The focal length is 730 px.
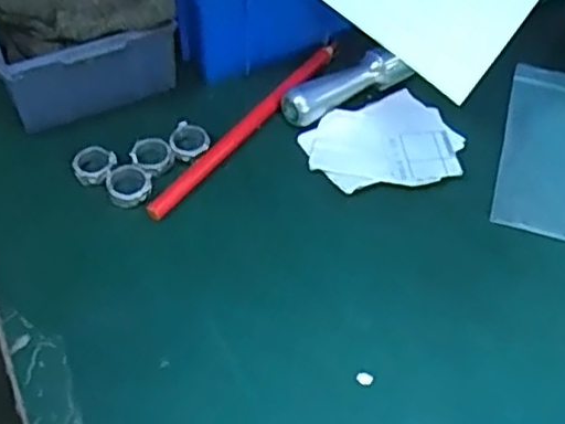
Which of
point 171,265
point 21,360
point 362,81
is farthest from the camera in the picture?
point 362,81

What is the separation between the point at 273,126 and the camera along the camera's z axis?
404mm

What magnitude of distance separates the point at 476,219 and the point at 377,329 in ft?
0.279

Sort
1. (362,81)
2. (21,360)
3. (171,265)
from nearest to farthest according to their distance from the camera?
1. (21,360)
2. (171,265)
3. (362,81)

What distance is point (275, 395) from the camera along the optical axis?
32.0 cm

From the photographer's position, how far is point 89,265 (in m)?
0.349

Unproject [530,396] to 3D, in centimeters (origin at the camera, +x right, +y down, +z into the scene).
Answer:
(10.8, 8.0, 31.8)

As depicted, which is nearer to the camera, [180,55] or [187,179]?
[187,179]

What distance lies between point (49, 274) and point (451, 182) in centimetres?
21.1

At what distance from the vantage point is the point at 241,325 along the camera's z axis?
338 millimetres

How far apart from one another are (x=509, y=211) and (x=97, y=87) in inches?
8.91

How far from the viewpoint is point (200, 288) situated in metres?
0.349

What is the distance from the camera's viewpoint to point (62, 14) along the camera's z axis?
381mm

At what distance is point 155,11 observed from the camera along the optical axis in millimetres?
362

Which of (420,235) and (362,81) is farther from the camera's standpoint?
(362,81)

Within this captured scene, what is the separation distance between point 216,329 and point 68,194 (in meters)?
0.106

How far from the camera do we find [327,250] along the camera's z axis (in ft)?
1.188

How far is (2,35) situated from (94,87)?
0.184ft

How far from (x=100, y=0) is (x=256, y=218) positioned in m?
0.138

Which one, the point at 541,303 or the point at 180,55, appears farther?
the point at 180,55

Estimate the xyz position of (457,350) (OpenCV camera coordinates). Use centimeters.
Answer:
(7.9, 6.3, 33.1)

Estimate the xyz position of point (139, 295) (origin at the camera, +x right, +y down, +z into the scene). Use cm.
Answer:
(-6.8, 4.0, 34.2)

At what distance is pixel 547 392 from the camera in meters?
0.319
